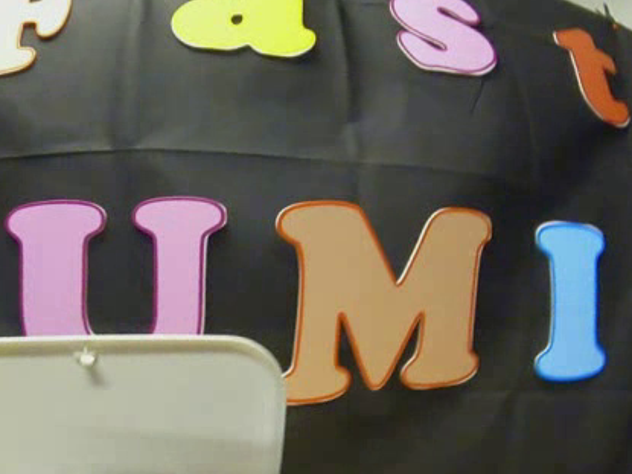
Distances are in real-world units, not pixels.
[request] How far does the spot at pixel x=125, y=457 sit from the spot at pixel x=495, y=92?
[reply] 0.812 m
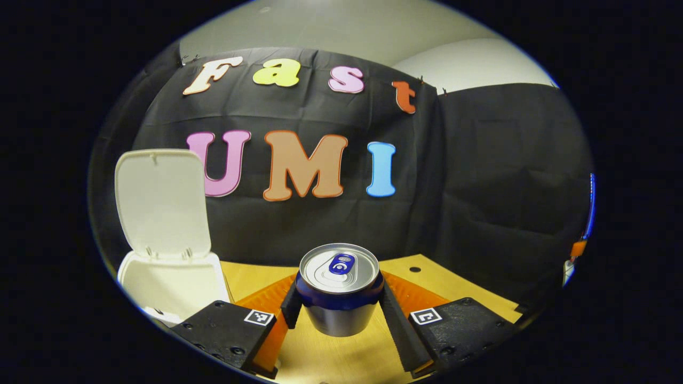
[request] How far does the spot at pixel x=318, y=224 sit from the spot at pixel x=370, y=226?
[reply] 0.234 m
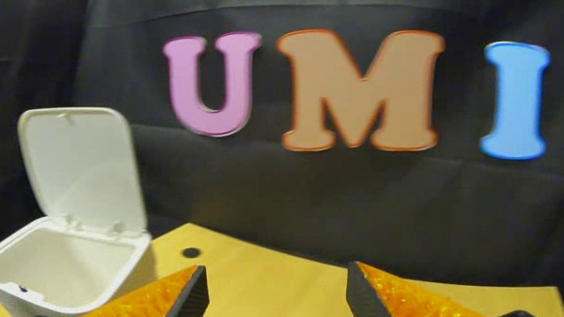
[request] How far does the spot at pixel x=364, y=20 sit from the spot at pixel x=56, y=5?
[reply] 1.048 m
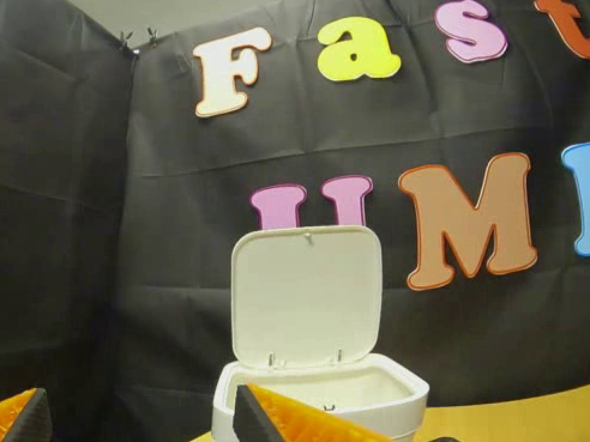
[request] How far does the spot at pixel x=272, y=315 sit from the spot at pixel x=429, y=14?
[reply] 1.009 m
